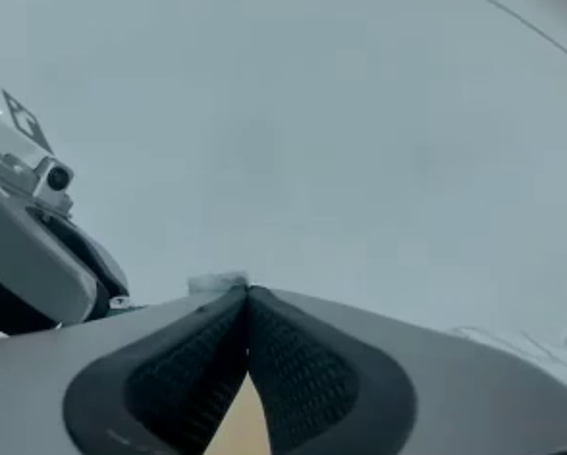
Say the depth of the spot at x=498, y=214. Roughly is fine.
Close to 99 centimeters.
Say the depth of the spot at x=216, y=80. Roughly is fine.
Close to 78 centimeters.
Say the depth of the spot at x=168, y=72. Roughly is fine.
Close to 75 centimeters.
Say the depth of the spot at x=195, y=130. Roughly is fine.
Close to 80 centimeters.
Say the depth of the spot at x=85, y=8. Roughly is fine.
Close to 66 centimeters.
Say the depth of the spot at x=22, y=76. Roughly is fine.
Close to 67 centimeters.
